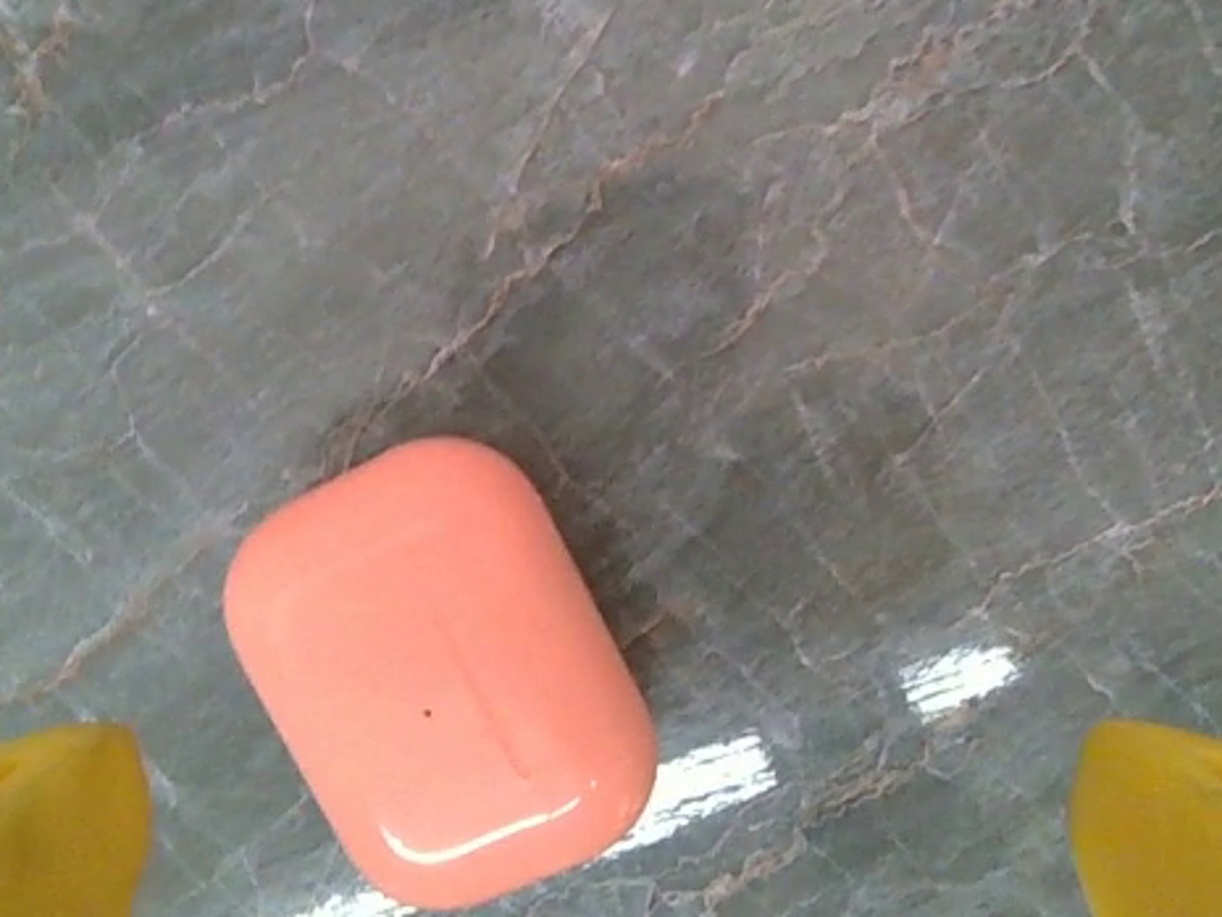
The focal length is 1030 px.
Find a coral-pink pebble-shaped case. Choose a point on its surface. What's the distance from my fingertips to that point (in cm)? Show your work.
Where the fingertips would meet: at (608, 769), depth ≈ 9.3 cm
Coral-pink pebble-shaped case: at (442, 668), depth ≈ 12.8 cm
Ahead = object depth - fingertip depth = 12.8 - 9.3 = 3.5 cm
Right of the fingertips ≈ -2.1 cm
Down from the fingertips ≈ 0.1 cm
Straight-line distance = √(ahead² + right² + down²) = √(3.5² + (-2.1)² + 0.1²) = 4.1 cm
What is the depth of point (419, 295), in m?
0.141
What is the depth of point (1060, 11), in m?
0.134
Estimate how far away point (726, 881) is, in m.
0.150
